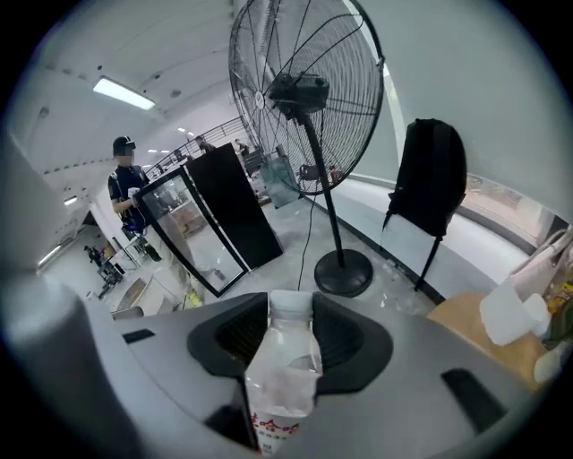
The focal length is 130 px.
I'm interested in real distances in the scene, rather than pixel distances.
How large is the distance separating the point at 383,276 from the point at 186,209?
139.3 cm

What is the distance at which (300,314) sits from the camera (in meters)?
0.10

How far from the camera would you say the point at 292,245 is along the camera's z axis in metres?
1.36

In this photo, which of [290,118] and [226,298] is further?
[226,298]

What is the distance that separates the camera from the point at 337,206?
1220 millimetres

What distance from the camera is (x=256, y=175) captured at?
276.3 centimetres

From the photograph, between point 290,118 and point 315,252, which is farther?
point 315,252

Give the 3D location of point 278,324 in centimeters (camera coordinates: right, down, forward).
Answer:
(-0.9, 7.8, 9.8)

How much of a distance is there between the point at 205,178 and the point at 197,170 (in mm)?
76

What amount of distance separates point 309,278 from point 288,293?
3.036 ft

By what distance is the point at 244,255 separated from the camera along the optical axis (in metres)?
1.14

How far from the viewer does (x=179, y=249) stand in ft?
2.67

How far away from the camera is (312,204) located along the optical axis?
1.95 m

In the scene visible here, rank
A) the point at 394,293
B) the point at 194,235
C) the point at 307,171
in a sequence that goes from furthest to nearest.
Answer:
the point at 307,171, the point at 194,235, the point at 394,293

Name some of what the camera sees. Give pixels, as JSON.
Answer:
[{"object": "clear plastic bottle", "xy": [286, 377]}]

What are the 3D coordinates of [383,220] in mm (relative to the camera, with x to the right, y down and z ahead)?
(553, -53, 711)

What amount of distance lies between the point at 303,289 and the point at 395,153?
3.416 ft

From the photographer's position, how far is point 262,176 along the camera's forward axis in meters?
2.05
